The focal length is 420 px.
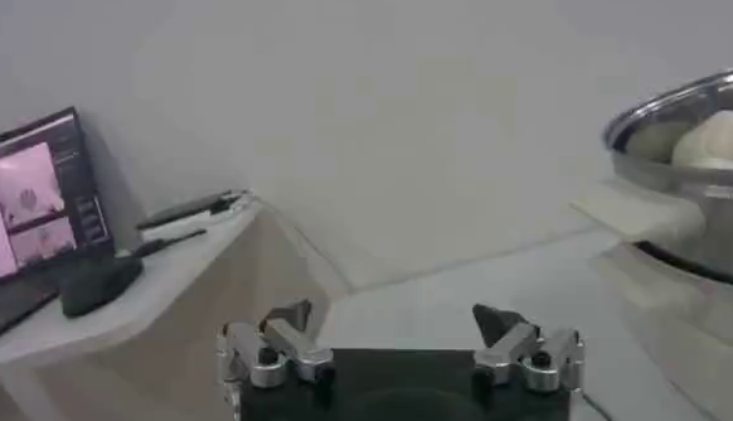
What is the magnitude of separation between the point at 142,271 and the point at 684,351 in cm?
57.2

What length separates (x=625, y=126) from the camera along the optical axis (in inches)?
14.81

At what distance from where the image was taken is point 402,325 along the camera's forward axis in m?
0.590

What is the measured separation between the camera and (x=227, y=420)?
893 millimetres

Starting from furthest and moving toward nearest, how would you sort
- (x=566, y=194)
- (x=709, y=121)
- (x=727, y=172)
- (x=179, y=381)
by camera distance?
(x=179, y=381) → (x=566, y=194) → (x=709, y=121) → (x=727, y=172)

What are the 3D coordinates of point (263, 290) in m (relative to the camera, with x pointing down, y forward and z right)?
(0.146, 0.762, -0.187)

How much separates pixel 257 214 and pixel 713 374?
61.4cm

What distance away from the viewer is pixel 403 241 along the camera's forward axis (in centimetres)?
69.2

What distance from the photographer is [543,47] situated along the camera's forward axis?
0.568 m

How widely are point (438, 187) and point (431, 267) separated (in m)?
0.140

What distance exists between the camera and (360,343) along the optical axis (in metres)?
0.589

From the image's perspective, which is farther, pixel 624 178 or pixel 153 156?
pixel 153 156

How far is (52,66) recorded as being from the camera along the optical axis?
2.235 ft

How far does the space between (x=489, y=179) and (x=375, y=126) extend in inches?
7.60

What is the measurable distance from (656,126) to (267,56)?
1.679 feet

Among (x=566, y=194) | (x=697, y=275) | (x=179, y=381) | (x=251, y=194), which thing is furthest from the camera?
(x=179, y=381)

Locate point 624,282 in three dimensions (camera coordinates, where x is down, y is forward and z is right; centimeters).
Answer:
(5.5, 31.1, 19.6)

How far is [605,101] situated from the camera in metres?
0.579

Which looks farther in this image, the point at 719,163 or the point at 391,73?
the point at 391,73

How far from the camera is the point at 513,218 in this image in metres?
0.653

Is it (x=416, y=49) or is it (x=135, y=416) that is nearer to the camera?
(x=416, y=49)

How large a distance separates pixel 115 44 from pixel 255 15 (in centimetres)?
23.8

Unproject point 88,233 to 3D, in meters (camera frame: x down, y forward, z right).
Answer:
(0.039, 0.689, -0.459)
